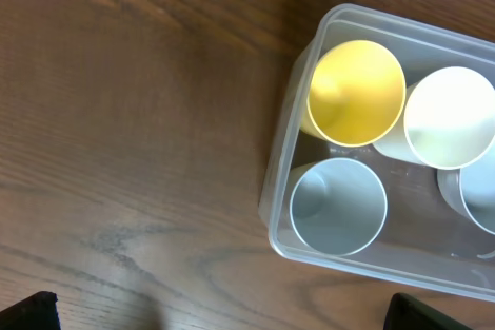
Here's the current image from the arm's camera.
the container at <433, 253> sideways distance from gripper (mm; count right as positive): +233
fingertip-to-yellow cup at <358, 88> displacement (mm; count right and up and forward as positive): +122, +22, +234
lateral correction for the white cup at <440, 137>: right
the container forward offset from the gripper tips along the gripper's axis (mm): 228
